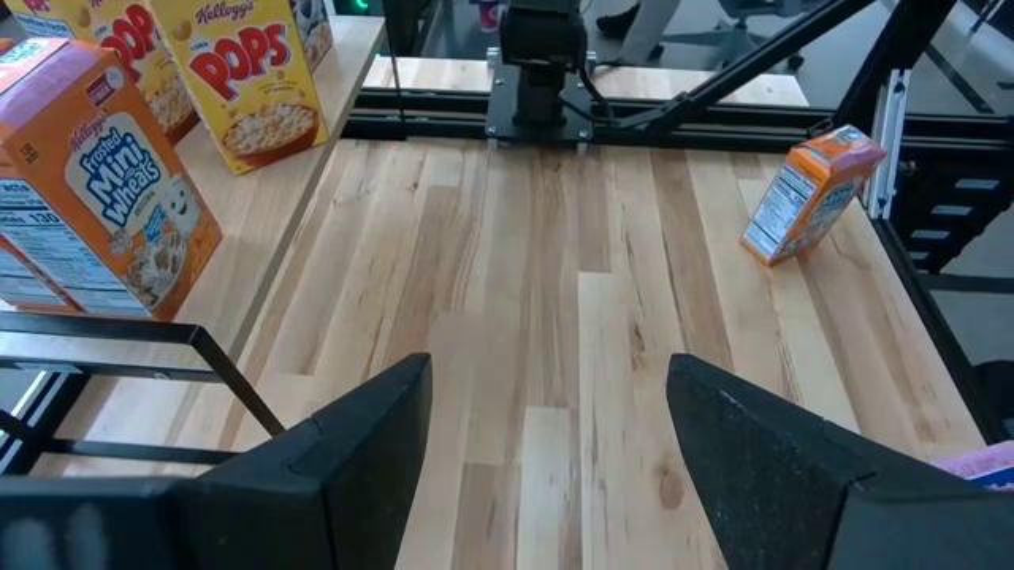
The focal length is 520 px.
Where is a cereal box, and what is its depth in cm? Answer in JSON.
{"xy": [230, 37], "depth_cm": 31.0}
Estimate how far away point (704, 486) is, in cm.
9.1
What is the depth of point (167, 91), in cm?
36.3
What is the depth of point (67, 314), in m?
0.283
